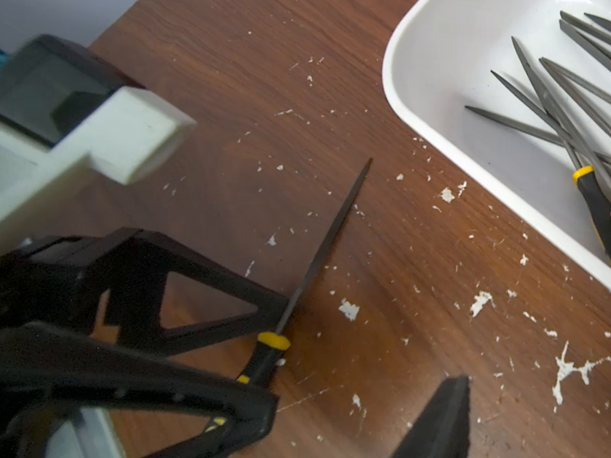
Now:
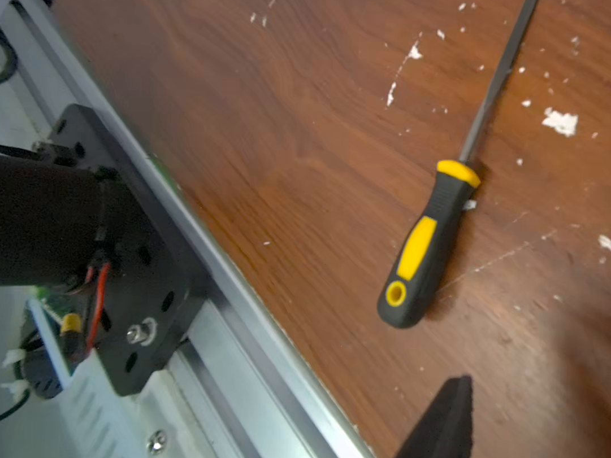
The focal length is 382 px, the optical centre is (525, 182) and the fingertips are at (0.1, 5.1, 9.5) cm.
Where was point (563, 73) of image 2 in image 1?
[358, 275]
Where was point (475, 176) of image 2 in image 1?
[286, 342]
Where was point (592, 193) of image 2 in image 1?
[355, 364]
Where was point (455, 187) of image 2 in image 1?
[268, 352]
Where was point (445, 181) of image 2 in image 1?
[261, 348]
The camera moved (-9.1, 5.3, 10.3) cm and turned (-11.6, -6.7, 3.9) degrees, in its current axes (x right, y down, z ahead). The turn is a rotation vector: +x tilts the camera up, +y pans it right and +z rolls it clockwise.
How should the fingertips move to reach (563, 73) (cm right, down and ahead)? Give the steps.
In image 1: (358, 275)
Lens distortion: small
With the camera's turn undone = (358, 275) rotated by (11.6, 6.7, -3.9) degrees = (417, 203)
Disparity in x = 417 - 563 = -146 px
Pixels from centre = 417 - 525 = -108 px
Depth = (focal length * move right - pixels from centre * move ahead) / disparity = (382 * (-9.1) - (-108) * 10.3) / (-146) = (-3476.2 - (-1112.4)) / (-146) = -2363.8 / (-146) = 16.2 cm
Right of the camera: about 1.6 cm
Down from the camera: about -4.3 cm
Offset = (right, down, depth) - fingertips = (1.6, -4.3, 16.2) - (0.1, 5.1, 9.5) = (1.5, -9.4, 6.7) cm
If I closed now, would that point be between the fingertips? no
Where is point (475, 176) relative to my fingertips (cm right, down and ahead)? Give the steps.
In image 1: (286, 342)
Lens distortion: small
With the camera's turn undone = (286, 342) rotated by (11.6, 6.7, -3.9) degrees = (364, 263)
Disparity in x = 364 - 475 = -111 px
Pixels from centre = 364 - 525 = -161 px
Depth = (focal length * move right - pixels from centre * move ahead) / disparity = (382 * (-9.1) - (-161) * 10.3) / (-111) = (-3476.2 - (-1658.3)) / (-111) = -1817.9 / (-111) = 16.4 cm
Right of the camera = (x - centre x) * depth / focal length = (475 - 525) * 16.4 / 382 = -2.1 cm
Down from the camera = (y - centre y) * depth / focal length = (176 - 182) * 16.4 / 382 = -0.3 cm
Offset = (right, down, depth) - fingertips = (-2.1, -0.3, 16.4) - (0.1, 5.1, 9.5) = (-2.2, -5.4, 6.9) cm
If I closed now, would that point be between the fingertips? no
